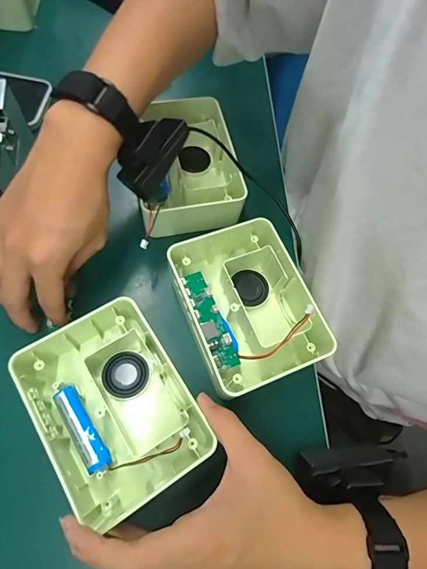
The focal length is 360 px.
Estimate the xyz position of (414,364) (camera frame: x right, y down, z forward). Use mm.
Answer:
(149, 59, 267)

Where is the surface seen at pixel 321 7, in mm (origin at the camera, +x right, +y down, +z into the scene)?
(78, -201, 262)

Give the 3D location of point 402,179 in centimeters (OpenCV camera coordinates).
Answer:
(11.5, -6.4, 22.1)

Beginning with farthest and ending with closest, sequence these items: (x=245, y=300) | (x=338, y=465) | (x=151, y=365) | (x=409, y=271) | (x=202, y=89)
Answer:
(x=202, y=89) > (x=245, y=300) > (x=151, y=365) > (x=338, y=465) > (x=409, y=271)

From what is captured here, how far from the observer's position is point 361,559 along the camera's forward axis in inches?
9.08

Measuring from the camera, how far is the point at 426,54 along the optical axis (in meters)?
0.173

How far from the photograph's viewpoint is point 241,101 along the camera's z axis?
1.470ft

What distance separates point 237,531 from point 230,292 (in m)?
0.196

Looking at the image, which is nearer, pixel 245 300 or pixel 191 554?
pixel 191 554

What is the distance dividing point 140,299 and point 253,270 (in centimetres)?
11.8

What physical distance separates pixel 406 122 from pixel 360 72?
0.055m

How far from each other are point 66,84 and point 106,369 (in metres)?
0.228

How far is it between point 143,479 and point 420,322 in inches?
9.59

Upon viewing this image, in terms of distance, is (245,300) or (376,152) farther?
(245,300)

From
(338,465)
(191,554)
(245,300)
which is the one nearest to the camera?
(191,554)

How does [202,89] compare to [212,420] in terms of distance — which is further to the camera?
[202,89]

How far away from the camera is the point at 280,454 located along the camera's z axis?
11.92 inches

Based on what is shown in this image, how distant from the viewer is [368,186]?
242 millimetres

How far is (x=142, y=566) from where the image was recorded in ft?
0.670

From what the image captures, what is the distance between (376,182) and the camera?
23.5cm

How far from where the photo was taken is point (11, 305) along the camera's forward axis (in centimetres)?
28.3

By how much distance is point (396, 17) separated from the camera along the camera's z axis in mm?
184

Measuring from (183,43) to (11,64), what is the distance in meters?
0.276
